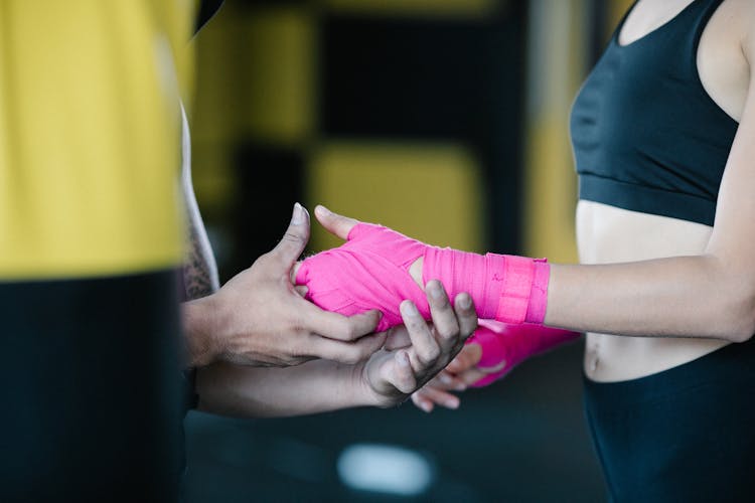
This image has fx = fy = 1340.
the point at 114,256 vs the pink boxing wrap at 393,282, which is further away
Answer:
the pink boxing wrap at 393,282
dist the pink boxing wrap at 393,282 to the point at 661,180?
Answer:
27.1 cm
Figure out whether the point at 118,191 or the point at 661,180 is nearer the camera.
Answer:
the point at 118,191
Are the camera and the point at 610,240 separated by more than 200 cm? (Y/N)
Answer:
N
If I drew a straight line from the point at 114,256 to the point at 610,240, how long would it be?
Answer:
56.0 cm
